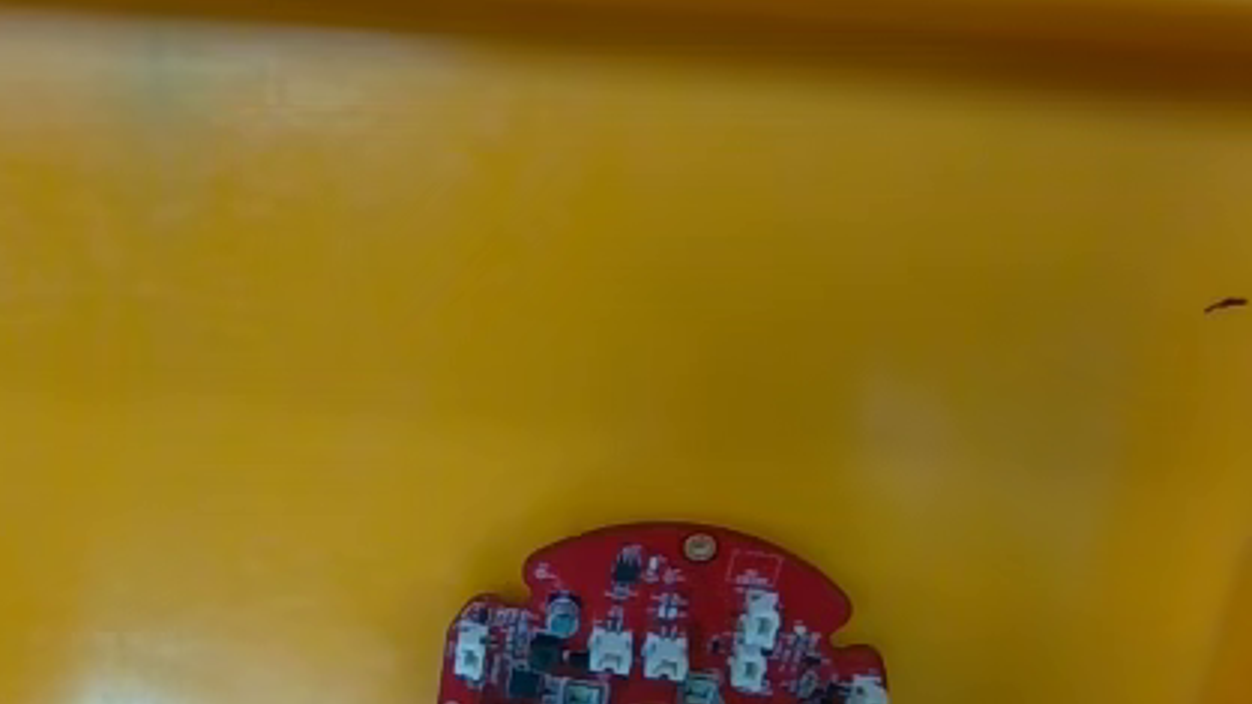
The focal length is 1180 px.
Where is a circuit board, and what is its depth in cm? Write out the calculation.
Location: (741, 645)
Endpoints: (438, 692), (885, 692)
Size in the image = 885 - 438 = 447 px
True size ≈ 9.2 cm
Distance from the camera = focal length × true size / size in the image = 1180 × 9.2 / 447 = 24.3 cm
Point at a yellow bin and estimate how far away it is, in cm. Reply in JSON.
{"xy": [250, 148], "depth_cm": 21.4}
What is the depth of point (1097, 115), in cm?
20.9
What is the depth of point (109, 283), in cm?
22.4
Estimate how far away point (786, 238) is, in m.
0.218
